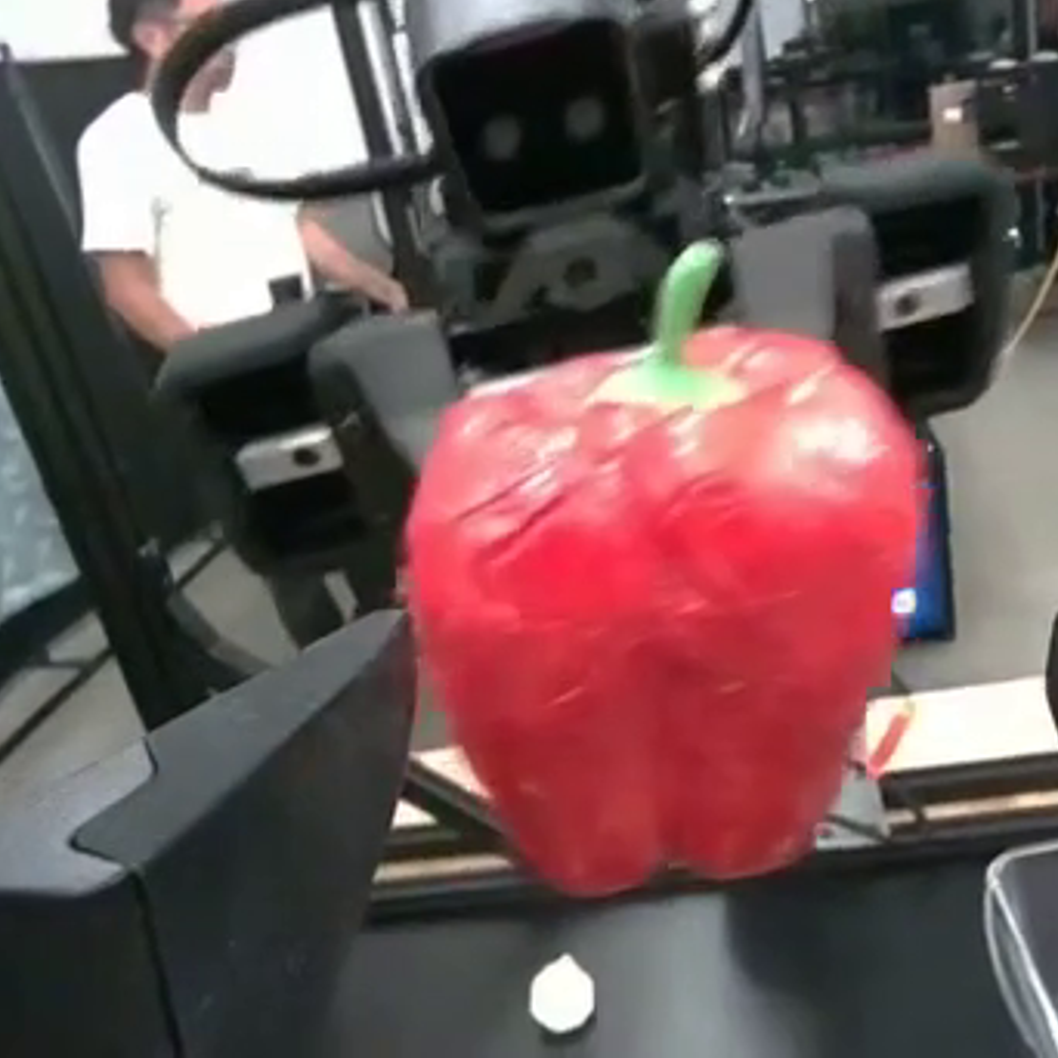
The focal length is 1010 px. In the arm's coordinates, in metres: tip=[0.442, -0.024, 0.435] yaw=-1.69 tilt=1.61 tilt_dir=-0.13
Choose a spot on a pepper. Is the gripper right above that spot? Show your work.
Pepper: pixel (666, 614)
Spot straight below the gripper: (760, 671)
Offset right in the picture ≈ -0.009 m
Offset up in the picture ≈ 0.001 m
Picture right, in the arm's axes = (cos(yaw), sin(yaw)) = (cos(-1.69), sin(-1.69)) = (-0.119, -0.993)
Picture up, in the arm's axes = (-sin(yaw), cos(yaw)) = (0.993, -0.119)
Move = offset right × picture right + offset up × picture up = -0.009 × (-0.119, -0.993) + 0.001 × (0.993, -0.119) = (0.002, 0.009) m
New position = tip + move = (0.442, -0.024) + (0.002, 0.009) = (0.444, -0.015) m
Length of the move = √(0.002² + 0.009²) = 0.009 m
Lined up (within 0.02 m)? 0.009 < 0.02, so yes
